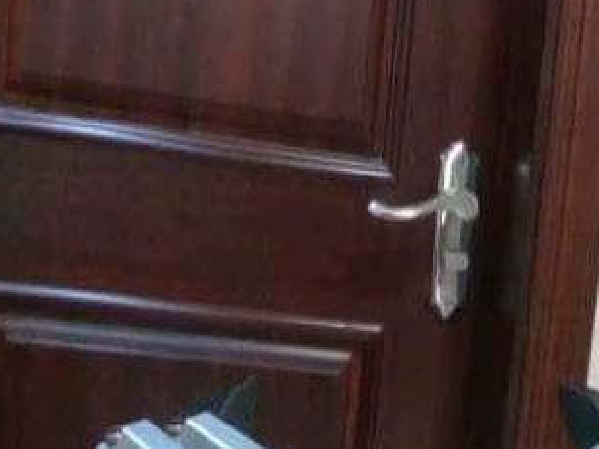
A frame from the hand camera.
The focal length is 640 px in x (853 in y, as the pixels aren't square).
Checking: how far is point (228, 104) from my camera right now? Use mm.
675mm
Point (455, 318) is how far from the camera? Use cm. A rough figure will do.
70cm
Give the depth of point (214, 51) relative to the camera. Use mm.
669mm
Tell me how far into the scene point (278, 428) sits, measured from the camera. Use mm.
710mm
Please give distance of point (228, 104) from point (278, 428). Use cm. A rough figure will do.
27cm
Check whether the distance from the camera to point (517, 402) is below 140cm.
yep
